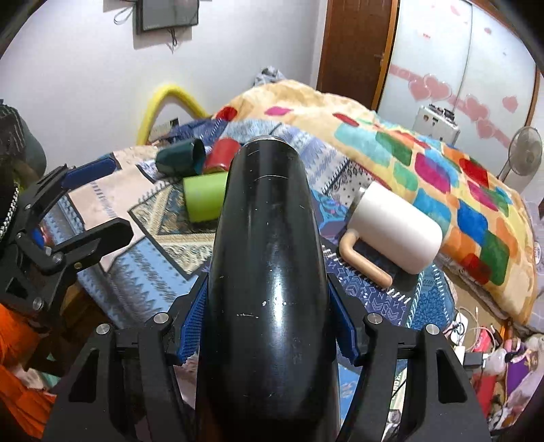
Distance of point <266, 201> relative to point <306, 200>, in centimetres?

approximately 2.6 cm

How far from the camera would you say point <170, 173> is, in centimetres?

approximately 36.0 cm

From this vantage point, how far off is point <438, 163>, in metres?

approximately 0.545 m

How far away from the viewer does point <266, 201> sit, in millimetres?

approximately 103 mm

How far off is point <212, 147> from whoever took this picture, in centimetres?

approximately 36.3 cm

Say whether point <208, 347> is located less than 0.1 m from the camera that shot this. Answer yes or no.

yes

